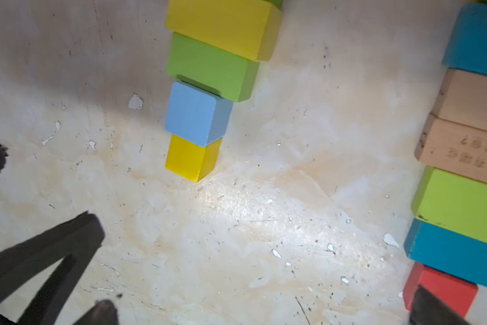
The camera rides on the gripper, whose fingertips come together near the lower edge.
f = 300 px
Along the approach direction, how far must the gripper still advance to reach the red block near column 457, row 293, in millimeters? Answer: 58 mm
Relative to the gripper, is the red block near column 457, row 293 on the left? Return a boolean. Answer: False
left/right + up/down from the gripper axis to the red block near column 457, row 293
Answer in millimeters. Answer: 110 mm right, then 64 mm down
